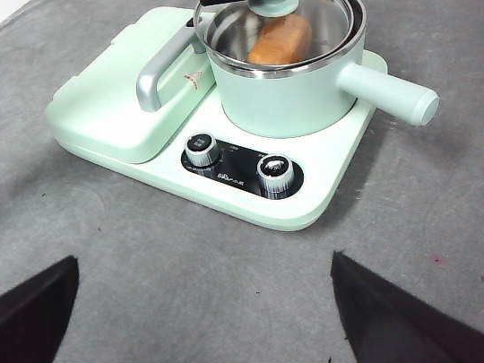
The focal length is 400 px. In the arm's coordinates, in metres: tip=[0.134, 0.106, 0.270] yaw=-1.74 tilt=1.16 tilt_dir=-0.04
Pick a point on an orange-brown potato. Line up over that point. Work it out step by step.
Orange-brown potato: pixel (280, 39)
Where the gripper would land: below the picture
Gap right in the picture ≈ 0.047 m
Gap up in the picture ≈ 0.305 m
Picture right, in the arm's axes = (cos(yaw), sin(yaw)) = (cos(-1.74), sin(-1.74)) = (-0.168, -0.986)
Picture up, in the arm's axes = (-sin(yaw), cos(yaw)) = (0.986, -0.168)
Move = gap right × picture right + gap up × picture up = 0.047 × (-0.168, -0.986) + 0.305 × (0.986, -0.168) = (0.293, -0.098) m
New position = tip + move = (0.134, 0.106) + (0.293, -0.098) = (0.427, 0.008) m
Length of the move = √(0.293² + (-0.098)²) = 0.309 m
Lined up to begin with (within 0.02 m)? 0.309 ≥ 0.02, so no
